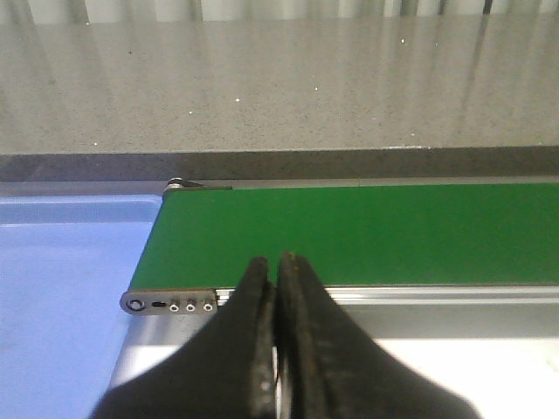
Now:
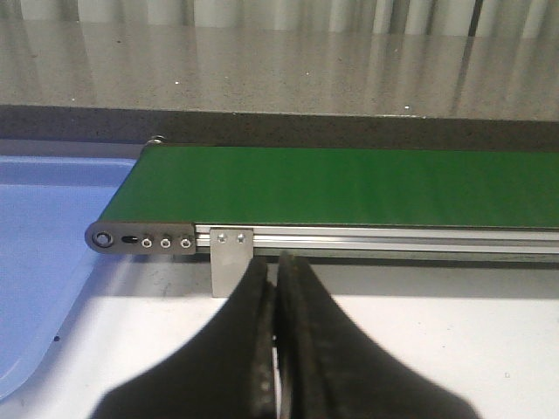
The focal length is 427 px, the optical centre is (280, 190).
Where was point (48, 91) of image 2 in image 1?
[71, 133]
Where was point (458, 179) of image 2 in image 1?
[459, 222]
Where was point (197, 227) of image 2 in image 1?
[218, 291]
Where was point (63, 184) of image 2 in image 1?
[93, 221]
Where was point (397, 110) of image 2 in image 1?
[403, 139]
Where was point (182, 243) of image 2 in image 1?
[205, 307]
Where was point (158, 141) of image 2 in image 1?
[177, 186]
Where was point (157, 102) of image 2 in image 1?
[174, 142]
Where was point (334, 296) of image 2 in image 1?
hidden
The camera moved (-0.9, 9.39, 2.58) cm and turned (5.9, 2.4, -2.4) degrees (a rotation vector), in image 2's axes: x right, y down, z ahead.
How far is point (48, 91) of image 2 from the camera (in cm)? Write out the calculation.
In image 1: (71, 133)
Lens distortion: small
Without the rotation = (71, 133) rotated by (-5.9, -2.4, 2.4) degrees = (52, 167)
Disparity in y = 167 - 91 = 76 px
Pixels from centre = 167 - 190 = -23 px
Depth = (focal length * move down - pixels from centre * move ahead) / disparity = (427 * 9.39 - (-23) * 2.58) / 76 = (4009.53 - (-59.34)) / 76 = 4068.87 / 76 = 53.5 cm
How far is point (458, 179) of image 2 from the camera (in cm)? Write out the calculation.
In image 1: (459, 222)
Lens distortion: small
Without the rotation = (459, 222) rotated by (-5.9, -2.4, 2.4) degrees = (438, 273)
Disparity in y = 273 - 179 = 94 px
Pixels from centre = 273 - 190 = 83 px
Depth = (focal length * move down - pixels from centre * move ahead) / disparity = (427 * 9.39 - 83 * 2.58) / 94 = (4009.53 - 214.14) / 94 = 3795.39 / 94 = 40.4 cm
